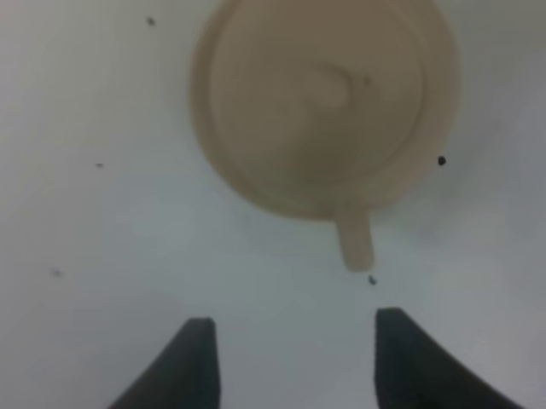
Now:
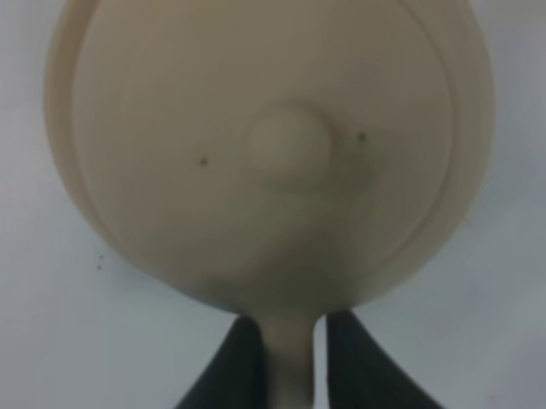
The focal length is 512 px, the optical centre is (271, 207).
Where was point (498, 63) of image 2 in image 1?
[478, 17]
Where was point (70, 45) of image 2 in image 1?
[200, 98]
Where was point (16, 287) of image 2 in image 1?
[203, 255]
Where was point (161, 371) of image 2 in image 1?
[305, 291]
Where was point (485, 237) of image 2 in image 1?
[511, 141]
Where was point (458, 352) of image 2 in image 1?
[519, 232]
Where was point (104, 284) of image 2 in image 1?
[254, 240]
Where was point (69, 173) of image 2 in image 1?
[217, 174]
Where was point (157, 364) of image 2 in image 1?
[301, 286]
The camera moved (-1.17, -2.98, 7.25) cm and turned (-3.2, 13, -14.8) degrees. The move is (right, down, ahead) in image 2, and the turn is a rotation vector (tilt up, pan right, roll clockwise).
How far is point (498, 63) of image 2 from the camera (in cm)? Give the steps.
Match in image 1: (478, 17)
Lens distortion: small
Without the rotation = (478, 17) rotated by (3.2, -13, 14.8) degrees = (398, 41)
Shift in x = 398 − 498 = -100 px
Pixels from centre = 398 − 271 = 127 px
Depth = (focal length × move right − pixels from centre × move ahead) ÷ shift = (512 × (-1.17) − 127 × 7.25) ÷ (-100) = (-599.04 − 920.75) ÷ (-100) = -1519.79 ÷ (-100) = 15.2 cm
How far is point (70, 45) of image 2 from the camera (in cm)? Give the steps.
Match in image 1: (200, 98)
Lens distortion: small
Without the rotation = (200, 98) rotated by (3.2, -13, 14.8) degrees = (112, 30)
Shift in x = 112 − 70 = 42 px
Pixels from centre = 112 − 271 = -159 px
Depth = (focal length × move right − pixels from centre × move ahead) ÷ shift = (512 × (-1.17) − (-159) × 7.25) ÷ 42 = (-599.04 − (-1152.75)) ÷ 42 = 553.71 ÷ 42 = 13.2 cm
